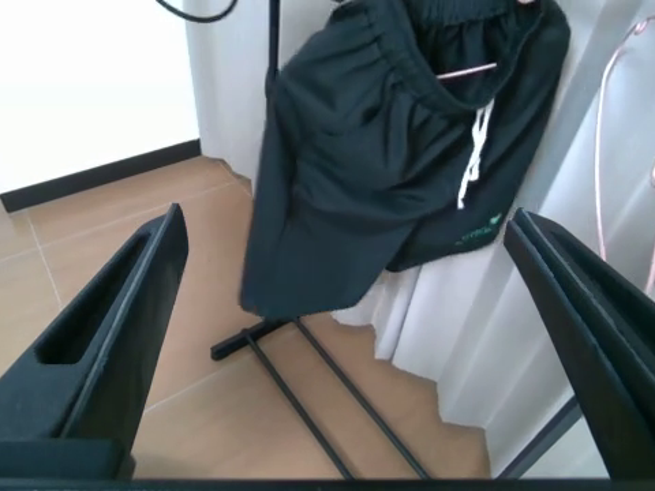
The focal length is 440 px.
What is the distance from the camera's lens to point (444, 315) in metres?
1.13

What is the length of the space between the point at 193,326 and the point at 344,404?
549 mm

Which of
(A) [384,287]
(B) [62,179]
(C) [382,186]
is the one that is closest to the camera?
(C) [382,186]

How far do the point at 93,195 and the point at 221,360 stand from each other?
0.95 meters

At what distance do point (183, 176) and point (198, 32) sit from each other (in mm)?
634

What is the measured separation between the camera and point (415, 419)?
4.129 feet

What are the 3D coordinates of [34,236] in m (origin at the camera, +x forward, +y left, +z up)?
(1.549, 1.064, 0.032)

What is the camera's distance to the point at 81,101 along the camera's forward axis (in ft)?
5.16

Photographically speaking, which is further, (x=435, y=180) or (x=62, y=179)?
(x=62, y=179)

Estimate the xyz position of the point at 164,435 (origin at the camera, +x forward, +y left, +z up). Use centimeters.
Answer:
(115.5, 43.8, -51.1)

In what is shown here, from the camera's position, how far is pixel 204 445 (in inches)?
45.34

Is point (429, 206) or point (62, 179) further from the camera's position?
point (62, 179)

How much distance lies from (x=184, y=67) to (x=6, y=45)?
0.61 meters

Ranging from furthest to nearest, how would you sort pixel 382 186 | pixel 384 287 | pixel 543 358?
1. pixel 384 287
2. pixel 543 358
3. pixel 382 186

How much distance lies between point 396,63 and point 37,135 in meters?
1.55

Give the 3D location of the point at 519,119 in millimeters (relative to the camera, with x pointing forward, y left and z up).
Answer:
(614, -267, 176)

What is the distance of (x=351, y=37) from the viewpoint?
0.50 metres

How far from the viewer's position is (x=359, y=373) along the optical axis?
1.35m

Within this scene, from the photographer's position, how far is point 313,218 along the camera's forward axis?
2.279 feet

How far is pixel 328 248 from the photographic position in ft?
2.43

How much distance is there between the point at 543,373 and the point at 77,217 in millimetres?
1644

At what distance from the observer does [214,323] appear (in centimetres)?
144.3

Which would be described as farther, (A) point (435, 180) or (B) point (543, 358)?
(B) point (543, 358)
